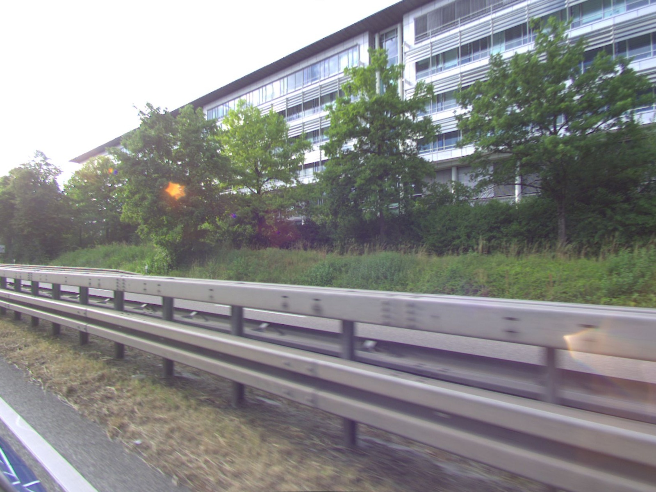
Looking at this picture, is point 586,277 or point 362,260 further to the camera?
point 362,260

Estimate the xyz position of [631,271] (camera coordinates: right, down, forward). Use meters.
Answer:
(9.26, 0.76, 12.61)

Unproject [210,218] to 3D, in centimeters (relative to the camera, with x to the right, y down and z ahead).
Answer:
(-803, -184, 2784)

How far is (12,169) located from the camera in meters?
50.2

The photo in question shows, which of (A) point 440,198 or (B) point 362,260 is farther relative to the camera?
(A) point 440,198

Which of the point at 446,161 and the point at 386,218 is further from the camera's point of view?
the point at 446,161

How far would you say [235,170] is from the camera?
31298 millimetres

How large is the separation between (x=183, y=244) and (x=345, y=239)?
11.5m

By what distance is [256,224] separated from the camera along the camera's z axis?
37.7m

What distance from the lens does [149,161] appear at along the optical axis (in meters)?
26.2

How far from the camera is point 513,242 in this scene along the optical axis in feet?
66.8

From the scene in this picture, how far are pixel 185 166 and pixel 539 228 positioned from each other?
22.3 m

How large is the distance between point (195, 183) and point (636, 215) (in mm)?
25566

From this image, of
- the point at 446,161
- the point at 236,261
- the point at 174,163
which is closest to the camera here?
the point at 236,261

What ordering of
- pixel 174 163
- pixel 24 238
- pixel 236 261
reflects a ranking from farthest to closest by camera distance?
pixel 24 238 > pixel 174 163 > pixel 236 261

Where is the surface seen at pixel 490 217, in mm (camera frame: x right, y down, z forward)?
(8969, -1556, 22760)

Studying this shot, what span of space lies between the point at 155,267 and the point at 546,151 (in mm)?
26139

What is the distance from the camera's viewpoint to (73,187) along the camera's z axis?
5478 cm

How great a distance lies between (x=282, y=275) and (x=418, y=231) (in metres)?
8.46

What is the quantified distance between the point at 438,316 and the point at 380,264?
7513mm

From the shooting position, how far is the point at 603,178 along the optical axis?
70.3ft

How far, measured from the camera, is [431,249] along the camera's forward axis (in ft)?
76.6

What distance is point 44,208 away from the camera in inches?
1991
